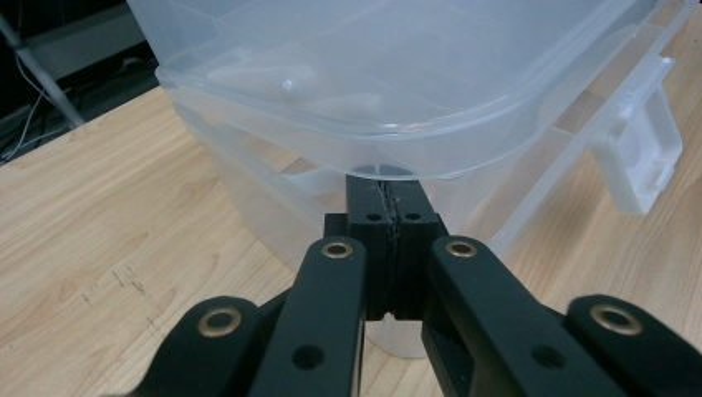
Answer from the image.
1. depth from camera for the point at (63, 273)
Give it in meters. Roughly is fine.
0.24 m
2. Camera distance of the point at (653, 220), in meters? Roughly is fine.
0.24 m
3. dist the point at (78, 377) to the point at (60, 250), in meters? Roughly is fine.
0.10 m
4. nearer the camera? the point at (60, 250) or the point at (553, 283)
the point at (553, 283)
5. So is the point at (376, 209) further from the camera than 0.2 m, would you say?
no
